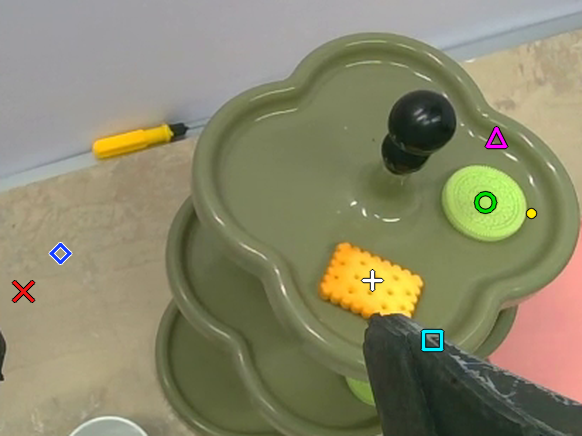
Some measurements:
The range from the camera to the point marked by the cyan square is 125 millimetres.
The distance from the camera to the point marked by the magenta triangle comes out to 361 millimetres.
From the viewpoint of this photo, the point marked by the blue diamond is 555 millimetres away.
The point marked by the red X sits 533 millimetres from the camera.
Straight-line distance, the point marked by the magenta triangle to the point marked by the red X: 417 millimetres.
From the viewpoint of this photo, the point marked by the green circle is 336 millimetres away.
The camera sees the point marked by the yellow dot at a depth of 343 millimetres.
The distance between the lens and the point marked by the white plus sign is 305 millimetres.
